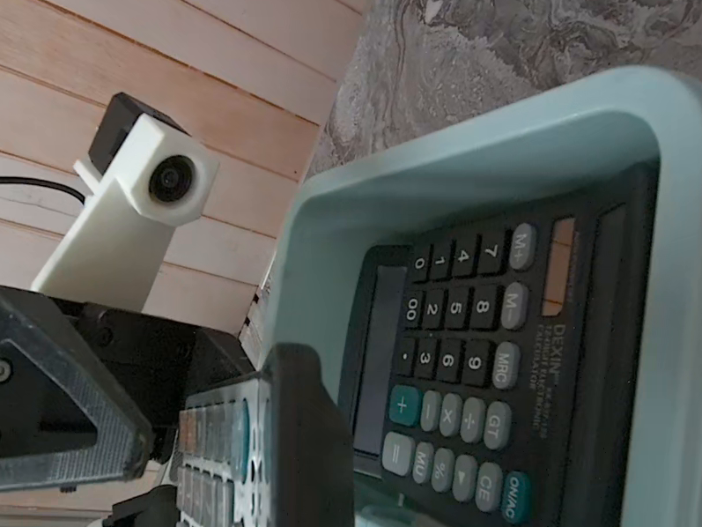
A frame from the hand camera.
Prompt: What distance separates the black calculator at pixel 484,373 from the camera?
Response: about 23.8 cm

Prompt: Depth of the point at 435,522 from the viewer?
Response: about 26.4 cm

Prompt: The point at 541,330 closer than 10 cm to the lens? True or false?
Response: false

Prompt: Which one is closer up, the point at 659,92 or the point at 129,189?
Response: the point at 659,92

